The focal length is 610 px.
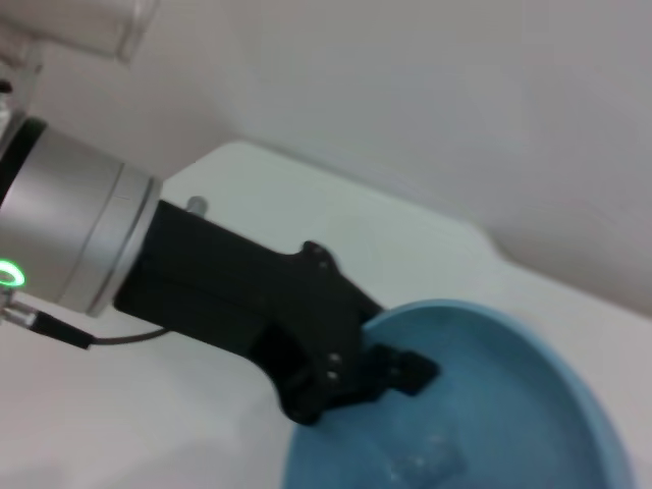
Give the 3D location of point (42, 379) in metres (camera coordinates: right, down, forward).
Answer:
(-0.243, 0.112, 0.522)

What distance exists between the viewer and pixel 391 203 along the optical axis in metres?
0.59

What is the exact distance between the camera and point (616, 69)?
0.34 metres

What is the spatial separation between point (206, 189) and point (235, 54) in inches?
6.50

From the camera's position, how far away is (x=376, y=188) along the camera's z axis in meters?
0.60

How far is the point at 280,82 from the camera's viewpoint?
1.963ft

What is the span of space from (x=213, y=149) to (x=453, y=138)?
1.378 ft

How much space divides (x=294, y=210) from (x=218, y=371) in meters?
0.21

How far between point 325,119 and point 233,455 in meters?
0.32

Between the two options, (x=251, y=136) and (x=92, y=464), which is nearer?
(x=92, y=464)

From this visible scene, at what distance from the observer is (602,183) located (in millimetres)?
399

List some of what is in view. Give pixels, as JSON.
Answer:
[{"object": "bowl", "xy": [509, 406]}]

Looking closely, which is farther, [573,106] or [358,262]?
[358,262]

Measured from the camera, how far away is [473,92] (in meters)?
0.43

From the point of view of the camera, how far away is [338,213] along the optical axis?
0.60 m

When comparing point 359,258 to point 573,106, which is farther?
point 359,258

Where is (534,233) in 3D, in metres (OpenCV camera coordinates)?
(0.154, -0.009, 0.473)

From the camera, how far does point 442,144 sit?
48.5cm
